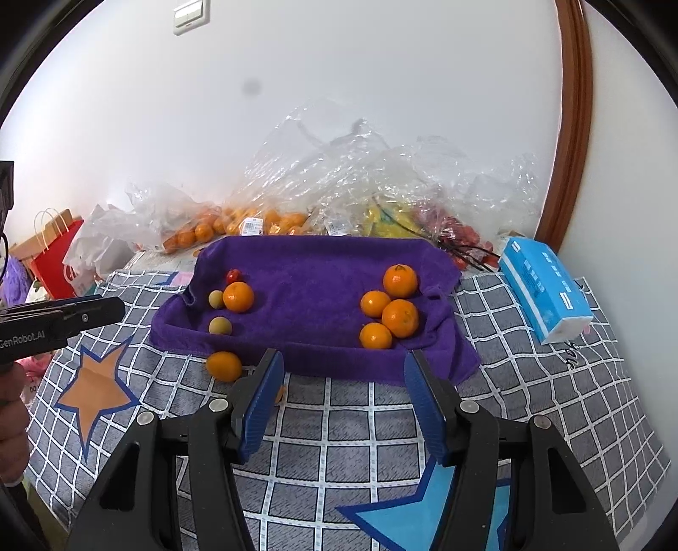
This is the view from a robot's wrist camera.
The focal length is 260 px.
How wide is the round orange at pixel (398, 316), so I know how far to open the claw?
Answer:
4.1 centimetres
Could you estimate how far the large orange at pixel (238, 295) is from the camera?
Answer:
30.9 centimetres
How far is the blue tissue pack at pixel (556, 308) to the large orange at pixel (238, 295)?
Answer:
39.0 centimetres
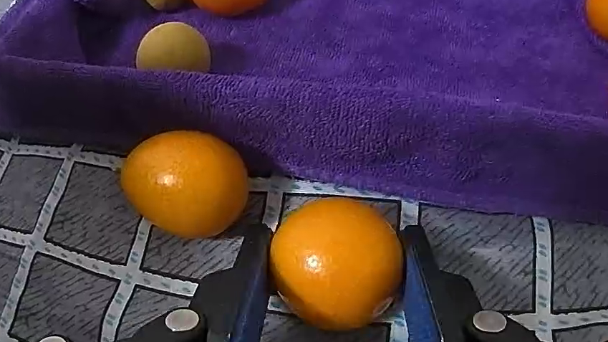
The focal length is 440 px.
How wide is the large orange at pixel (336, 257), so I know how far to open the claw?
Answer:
3.2 centimetres
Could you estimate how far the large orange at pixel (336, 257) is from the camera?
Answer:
10.1 centimetres
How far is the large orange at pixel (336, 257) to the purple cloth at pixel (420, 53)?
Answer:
9.5 centimetres
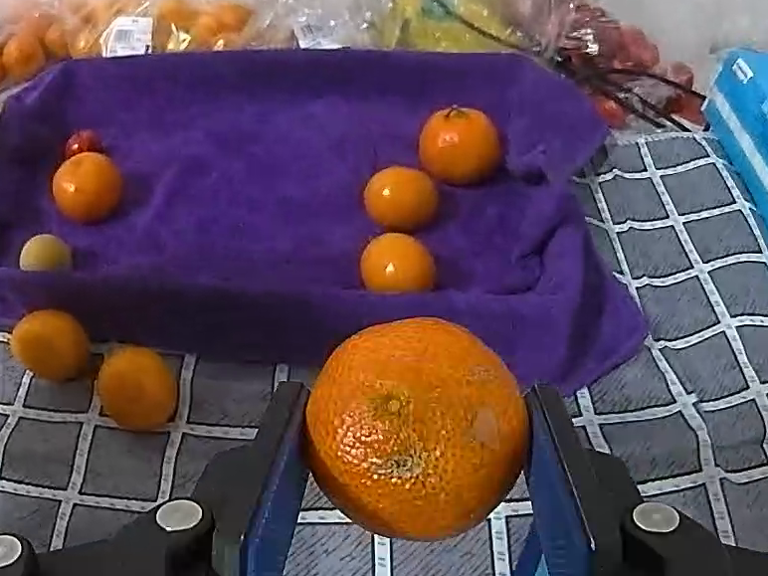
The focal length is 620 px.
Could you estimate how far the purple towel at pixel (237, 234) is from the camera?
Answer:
30.9 centimetres
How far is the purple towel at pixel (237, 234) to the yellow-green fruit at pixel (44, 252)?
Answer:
10.3 centimetres
